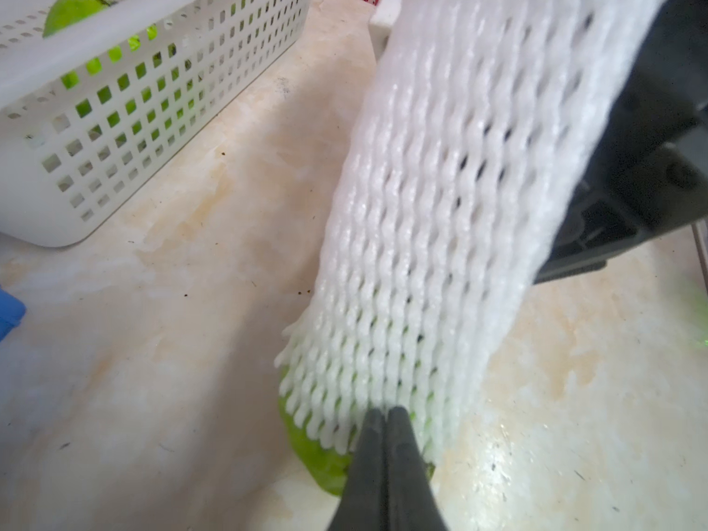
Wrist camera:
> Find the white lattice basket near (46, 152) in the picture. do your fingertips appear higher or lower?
Lower.
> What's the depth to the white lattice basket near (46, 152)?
4.9 inches.
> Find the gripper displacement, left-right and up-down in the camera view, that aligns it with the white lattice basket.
Left: 5.3 inches / up: 2.5 inches.
